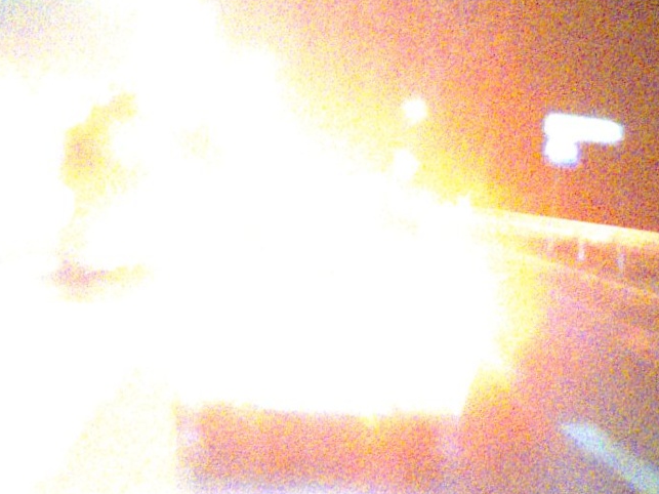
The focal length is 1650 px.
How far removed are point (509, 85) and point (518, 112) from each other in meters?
0.73

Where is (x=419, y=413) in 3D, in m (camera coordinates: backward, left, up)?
(-9.00, -0.49, -0.86)

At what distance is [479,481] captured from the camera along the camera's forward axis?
8897 millimetres

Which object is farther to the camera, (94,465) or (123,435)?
(123,435)

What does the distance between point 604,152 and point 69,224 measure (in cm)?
1682

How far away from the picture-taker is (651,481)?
9066 millimetres

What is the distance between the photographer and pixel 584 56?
3969cm

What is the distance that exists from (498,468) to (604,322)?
31442 mm

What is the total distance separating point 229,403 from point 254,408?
160 mm

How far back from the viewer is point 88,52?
4249 centimetres

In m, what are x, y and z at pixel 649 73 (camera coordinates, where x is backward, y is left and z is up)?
(-39.55, -7.64, 3.96)

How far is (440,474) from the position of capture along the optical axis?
912cm

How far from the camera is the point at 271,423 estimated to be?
8914mm

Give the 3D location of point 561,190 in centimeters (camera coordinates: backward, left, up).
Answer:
(-3980, -557, 131)

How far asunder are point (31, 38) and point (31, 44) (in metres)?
0.25

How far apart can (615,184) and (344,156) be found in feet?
103

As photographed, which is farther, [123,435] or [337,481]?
[123,435]

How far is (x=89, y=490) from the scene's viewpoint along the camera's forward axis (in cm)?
851

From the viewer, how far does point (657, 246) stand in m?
39.6

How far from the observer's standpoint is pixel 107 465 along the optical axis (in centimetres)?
931
